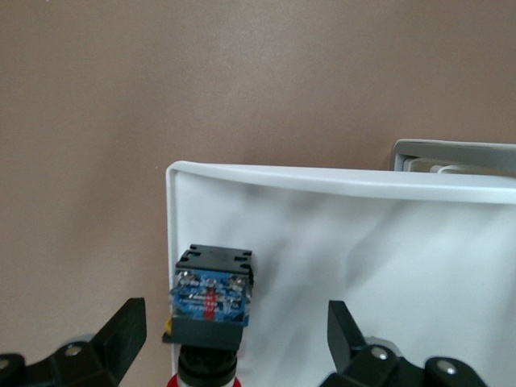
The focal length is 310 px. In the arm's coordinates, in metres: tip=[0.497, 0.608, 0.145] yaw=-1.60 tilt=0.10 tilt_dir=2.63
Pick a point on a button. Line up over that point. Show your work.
Button: at (212, 296)
Going straight down, the gripper lands at: (239, 308)
Error right in the image ≈ -0.010 m
Error up in the image ≈ 0.018 m
Image right, in the arm's axes = (cos(yaw), sin(yaw)) = (cos(-1.60), sin(-1.60)) = (-0.029, -1.000)
Image up, in the arm's axes = (-sin(yaw), cos(yaw)) = (1.000, -0.029)
Move = error right × image right + error up × image up = -0.010 × (-0.029, -1.000) + 0.018 × (1.000, -0.029) = (0.018, 0.009) m
Goal = tip + move = (0.497, 0.608) + (0.018, 0.009) = (0.515, 0.617) m
Distance to move = √(0.018² + 0.009²) = 0.02012 m
Already lined up (within 0.02 m)? 0.02012 ≥ 0.02, so no
